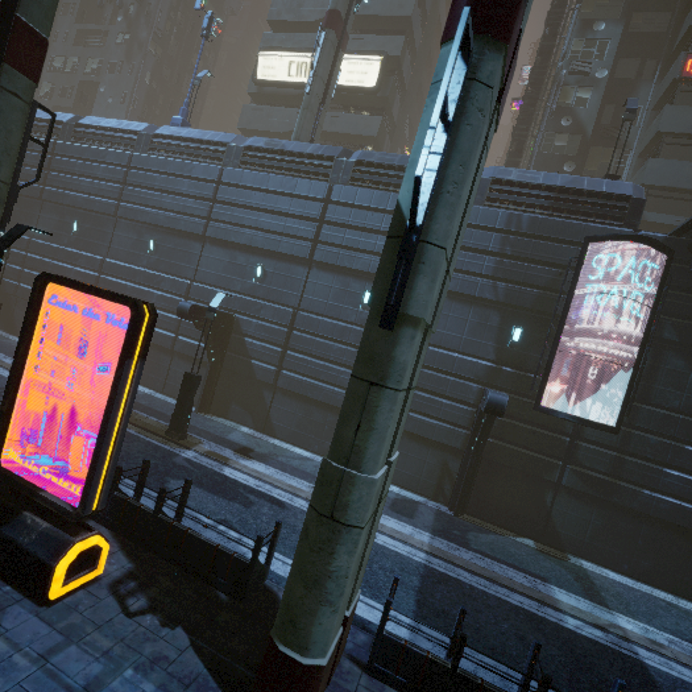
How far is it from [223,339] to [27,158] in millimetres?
18447

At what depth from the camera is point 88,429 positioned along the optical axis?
1353 centimetres

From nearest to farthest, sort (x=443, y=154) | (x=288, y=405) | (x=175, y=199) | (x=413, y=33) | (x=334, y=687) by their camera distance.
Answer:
(x=443, y=154)
(x=334, y=687)
(x=288, y=405)
(x=175, y=199)
(x=413, y=33)

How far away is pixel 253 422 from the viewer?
19.6 m

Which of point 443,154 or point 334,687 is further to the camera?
point 334,687

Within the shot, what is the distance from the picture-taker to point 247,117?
34020mm

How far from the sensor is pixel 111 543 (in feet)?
26.7

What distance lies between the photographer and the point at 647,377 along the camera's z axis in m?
15.7

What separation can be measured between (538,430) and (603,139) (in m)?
22.0

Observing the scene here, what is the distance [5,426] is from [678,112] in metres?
33.0

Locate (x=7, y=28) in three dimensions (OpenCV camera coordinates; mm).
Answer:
(-7525, -7046, 8846)

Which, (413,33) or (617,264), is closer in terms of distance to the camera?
(617,264)

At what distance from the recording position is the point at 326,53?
2278cm

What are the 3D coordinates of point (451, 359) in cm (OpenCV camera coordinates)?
(418, 53, 1729)

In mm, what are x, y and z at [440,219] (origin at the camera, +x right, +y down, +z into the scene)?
(1130, -1529, 5191)

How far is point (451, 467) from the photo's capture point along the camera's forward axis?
17.2 metres

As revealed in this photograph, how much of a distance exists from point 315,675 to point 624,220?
17.8 meters

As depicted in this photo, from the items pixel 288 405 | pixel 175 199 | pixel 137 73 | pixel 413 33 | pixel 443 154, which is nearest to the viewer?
pixel 443 154

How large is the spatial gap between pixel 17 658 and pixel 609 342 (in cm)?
1811

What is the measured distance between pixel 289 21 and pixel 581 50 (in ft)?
71.2

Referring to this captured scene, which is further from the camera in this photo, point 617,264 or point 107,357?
point 107,357

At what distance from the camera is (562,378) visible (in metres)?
16.6

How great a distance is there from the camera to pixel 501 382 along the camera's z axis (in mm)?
16756
